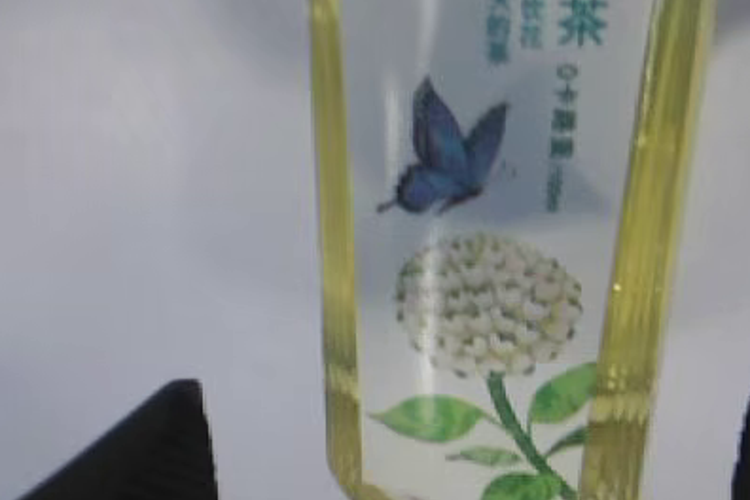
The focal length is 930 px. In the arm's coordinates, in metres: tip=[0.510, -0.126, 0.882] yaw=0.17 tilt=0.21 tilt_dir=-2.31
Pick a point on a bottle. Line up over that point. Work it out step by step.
Bottle: pixel (493, 150)
Where the gripper would land: (490, 302)
Error right in the image ≈ -0.001 m
Error up in the image ≈ 0.025 m
Image right, in the arm's axes = (cos(yaw), sin(yaw)) = (cos(0.17), sin(0.17)) = (0.986, 0.169)
Image up, in the arm's axes = (-sin(yaw), cos(yaw)) = (-0.169, 0.986)
Move = error right × image right + error up × image up = -0.001 × (0.986, 0.169) + 0.025 × (-0.169, 0.986) = (-0.005, 0.024) m
New position = tip + move = (0.510, -0.126) + (-0.005, 0.024) = (0.505, -0.102) m
Length of the move = √((-0.005)² + 0.024²) = 0.025 m
Lined up before moving (within 0.02 m)? 0.025 ≥ 0.02, so no
